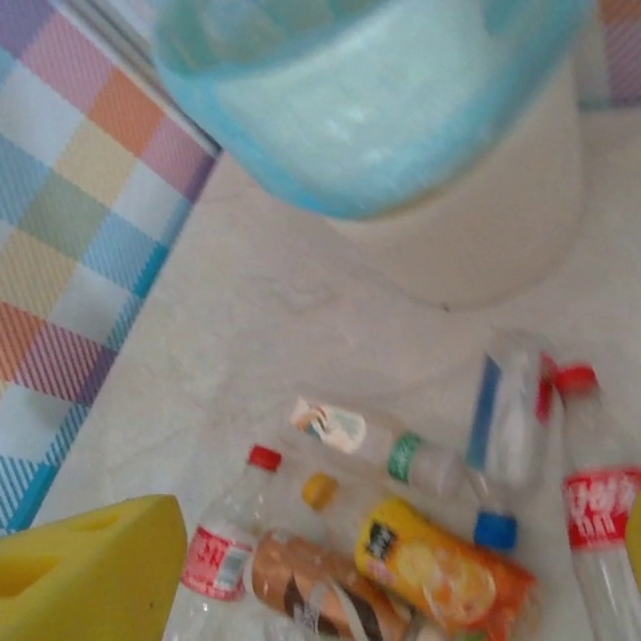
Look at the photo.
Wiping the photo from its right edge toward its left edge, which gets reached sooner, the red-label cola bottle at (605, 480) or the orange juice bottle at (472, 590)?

the red-label cola bottle

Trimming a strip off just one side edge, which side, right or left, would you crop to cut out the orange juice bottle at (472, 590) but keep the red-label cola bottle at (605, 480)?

left

